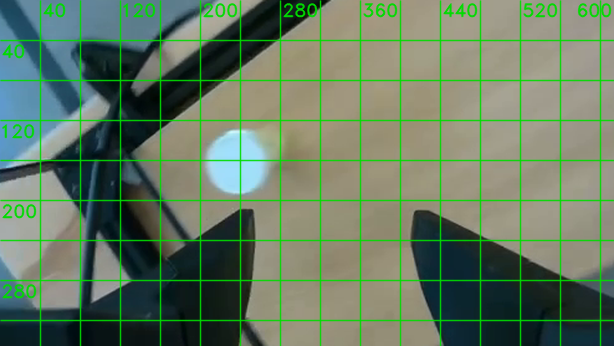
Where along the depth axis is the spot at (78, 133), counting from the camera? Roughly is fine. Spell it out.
thirty centimetres
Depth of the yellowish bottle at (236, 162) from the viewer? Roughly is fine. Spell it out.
seventeen centimetres
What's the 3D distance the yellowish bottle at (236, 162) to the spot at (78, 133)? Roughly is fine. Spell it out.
nineteen centimetres
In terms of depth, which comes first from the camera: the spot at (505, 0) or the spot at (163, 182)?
the spot at (505, 0)
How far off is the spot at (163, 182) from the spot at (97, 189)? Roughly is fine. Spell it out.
four centimetres
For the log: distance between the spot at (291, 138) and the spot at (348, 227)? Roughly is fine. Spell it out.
six centimetres
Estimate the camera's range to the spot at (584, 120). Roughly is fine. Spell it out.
twenty centimetres
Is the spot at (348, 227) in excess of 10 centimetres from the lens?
yes
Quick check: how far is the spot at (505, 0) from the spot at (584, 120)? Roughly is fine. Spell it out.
seven centimetres
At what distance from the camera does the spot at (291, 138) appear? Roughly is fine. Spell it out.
twenty-three centimetres
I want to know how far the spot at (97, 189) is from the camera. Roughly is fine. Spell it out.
twenty-two centimetres
